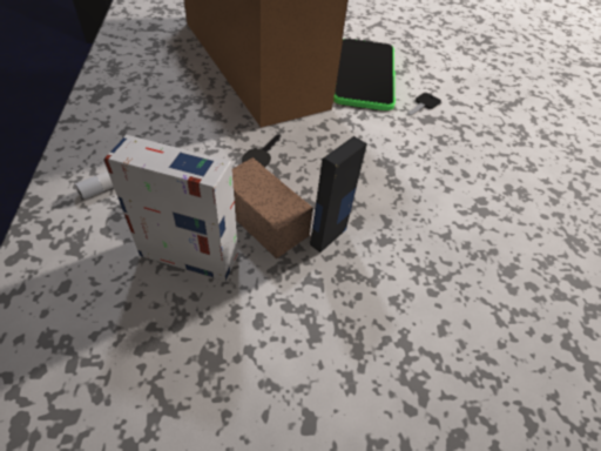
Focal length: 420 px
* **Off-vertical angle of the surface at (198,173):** 90 degrees
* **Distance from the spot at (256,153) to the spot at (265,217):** 11 centimetres
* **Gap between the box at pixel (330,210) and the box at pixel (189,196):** 6 centimetres
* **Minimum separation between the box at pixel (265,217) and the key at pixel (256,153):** 2 centimetres
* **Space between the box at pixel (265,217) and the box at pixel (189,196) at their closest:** 2 centimetres
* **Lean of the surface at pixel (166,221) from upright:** 0 degrees
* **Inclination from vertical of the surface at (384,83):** 90 degrees
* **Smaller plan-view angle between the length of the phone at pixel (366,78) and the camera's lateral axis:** 82 degrees
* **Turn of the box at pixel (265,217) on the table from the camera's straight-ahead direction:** 48 degrees
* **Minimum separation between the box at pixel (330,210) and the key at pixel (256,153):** 9 centimetres
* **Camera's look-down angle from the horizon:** 50 degrees
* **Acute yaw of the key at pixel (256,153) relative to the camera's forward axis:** 25 degrees
